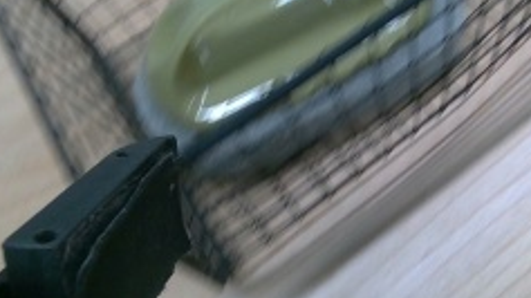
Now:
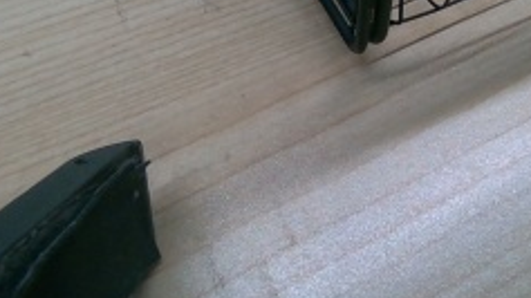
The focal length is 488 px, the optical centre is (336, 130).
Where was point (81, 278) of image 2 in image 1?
on the gripper
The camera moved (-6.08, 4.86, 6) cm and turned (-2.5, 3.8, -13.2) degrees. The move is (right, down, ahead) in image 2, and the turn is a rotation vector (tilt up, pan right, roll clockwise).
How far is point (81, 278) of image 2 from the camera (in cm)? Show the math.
In image 1: it moves with the camera, so can't triangulate
Depth by eye ≈ 6.6 cm
